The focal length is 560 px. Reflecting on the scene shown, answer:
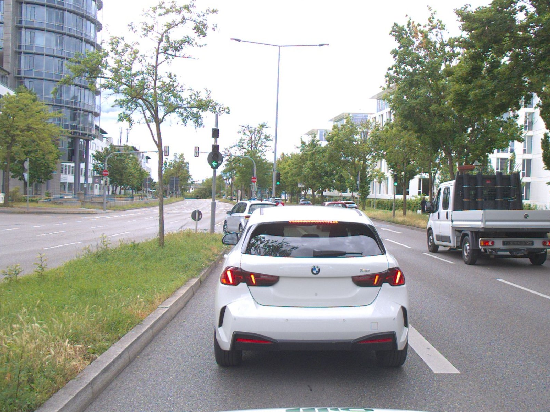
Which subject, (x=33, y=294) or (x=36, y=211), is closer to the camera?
(x=33, y=294)

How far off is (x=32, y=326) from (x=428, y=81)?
29203 millimetres

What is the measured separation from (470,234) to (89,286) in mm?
10429

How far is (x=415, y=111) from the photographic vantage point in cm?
2980

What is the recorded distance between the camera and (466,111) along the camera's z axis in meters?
17.8

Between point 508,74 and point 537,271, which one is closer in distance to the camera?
point 537,271

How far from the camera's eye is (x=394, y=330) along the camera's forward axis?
457 centimetres

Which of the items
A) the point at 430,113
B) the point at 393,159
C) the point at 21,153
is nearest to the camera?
the point at 430,113

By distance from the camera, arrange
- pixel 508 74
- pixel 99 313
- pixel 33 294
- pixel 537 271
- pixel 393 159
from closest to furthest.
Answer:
pixel 99 313 → pixel 33 294 → pixel 537 271 → pixel 508 74 → pixel 393 159

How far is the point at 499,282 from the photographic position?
10.8m

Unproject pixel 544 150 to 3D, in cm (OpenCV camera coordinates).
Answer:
(1515, -298, 3056)

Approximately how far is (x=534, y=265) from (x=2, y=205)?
46617 mm

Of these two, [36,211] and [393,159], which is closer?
[393,159]

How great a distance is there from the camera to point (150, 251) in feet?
43.3

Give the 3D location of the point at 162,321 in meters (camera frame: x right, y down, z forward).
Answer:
(-1.33, 1.31, 6.64)

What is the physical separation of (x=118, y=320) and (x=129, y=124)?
984 centimetres

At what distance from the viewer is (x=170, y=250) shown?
13.3 m

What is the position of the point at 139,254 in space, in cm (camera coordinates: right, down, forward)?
(-302, 104, 1256)

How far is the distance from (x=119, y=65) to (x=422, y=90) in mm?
19581

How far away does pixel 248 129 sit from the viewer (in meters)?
77.4

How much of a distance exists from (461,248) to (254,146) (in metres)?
57.6

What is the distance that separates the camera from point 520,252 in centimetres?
1260

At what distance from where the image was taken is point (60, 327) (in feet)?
17.5
